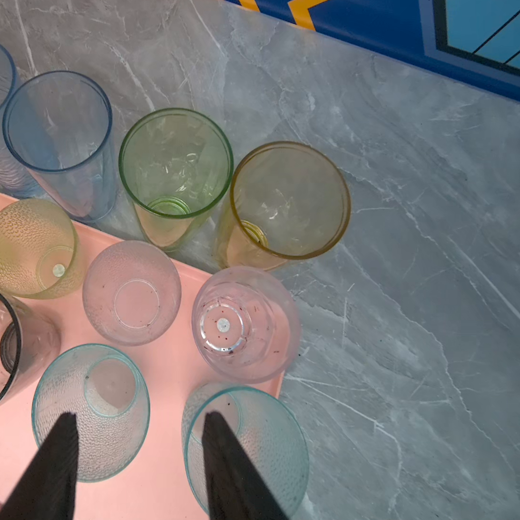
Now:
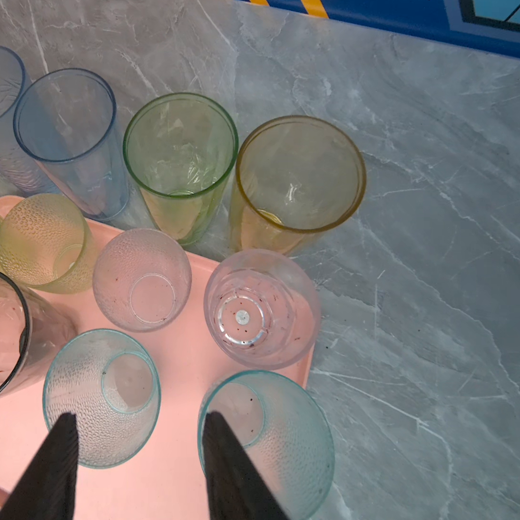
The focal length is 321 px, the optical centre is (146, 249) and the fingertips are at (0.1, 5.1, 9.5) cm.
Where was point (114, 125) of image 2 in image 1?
[110, 136]
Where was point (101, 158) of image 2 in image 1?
[94, 166]
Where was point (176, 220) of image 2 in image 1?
[166, 234]
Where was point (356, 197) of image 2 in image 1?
[340, 227]
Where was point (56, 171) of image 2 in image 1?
[46, 178]
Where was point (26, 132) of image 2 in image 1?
[16, 136]
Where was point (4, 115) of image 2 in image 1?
out of view
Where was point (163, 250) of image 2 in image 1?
[153, 261]
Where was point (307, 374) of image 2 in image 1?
[280, 381]
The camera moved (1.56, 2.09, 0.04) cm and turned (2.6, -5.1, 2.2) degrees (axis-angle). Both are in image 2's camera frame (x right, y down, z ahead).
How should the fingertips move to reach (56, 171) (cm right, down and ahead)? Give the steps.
Match in image 1: (46, 178)
Lens distortion: small
Without the rotation = (46, 178) rotated by (-2.6, 5.1, -2.2) degrees = (75, 198)
Disparity in y = 198 − 171 = 27 px
Pixels from centre = 198 − 249 = -51 px
Depth = (focal length × move down − pixels from centre × move ahead) ÷ disparity = (321 × 2.09 − (-51) × 0.04) ÷ 27 = (670.89 − (-2.04)) ÷ 27 = 672.93 ÷ 27 = 24.9 cm
Right of the camera ≈ -7.0 cm
Down from the camera ≈ -5.6 cm
Offset = (right, down, depth) − fingertips = (-7.0, -5.6, 24.9) − (0.1, 5.1, 9.5) = (-7.1, -10.7, 15.4) cm
Between the fingers? no
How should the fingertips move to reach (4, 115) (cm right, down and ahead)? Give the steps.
Match in image 1: out of view, so can't triangulate
Estimated depth ≈ 25.6 cm
Right of the camera ≈ -11.4 cm
Down from the camera ≈ -9.9 cm
Offset = (right, down, depth) − fingertips = (-11.4, -9.9, 25.6) − (0.1, 5.1, 9.5) = (-11.5, -15.0, 16.1) cm
Between the fingers? no
